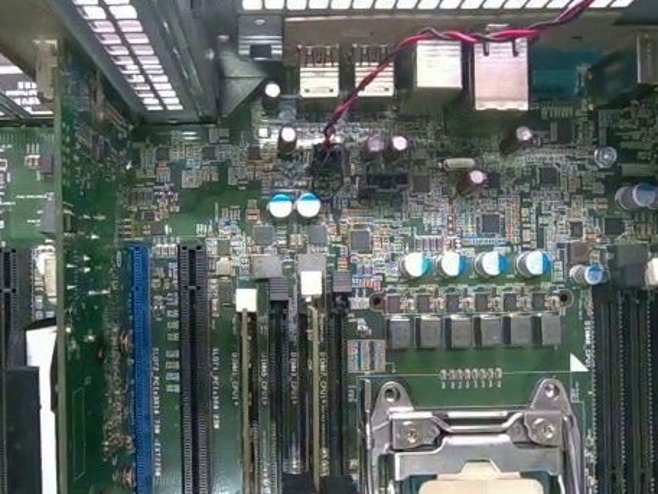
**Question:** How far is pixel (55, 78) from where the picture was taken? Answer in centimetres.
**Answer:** 12.8 cm

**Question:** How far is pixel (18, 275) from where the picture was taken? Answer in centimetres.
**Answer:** 18.1 cm

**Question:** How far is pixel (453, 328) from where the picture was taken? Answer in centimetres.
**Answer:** 19.7 cm

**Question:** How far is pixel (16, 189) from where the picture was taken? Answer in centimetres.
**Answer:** 19.1 cm

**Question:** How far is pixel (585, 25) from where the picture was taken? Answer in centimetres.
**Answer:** 18.3 cm

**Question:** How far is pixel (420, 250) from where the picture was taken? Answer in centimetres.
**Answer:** 20.3 cm

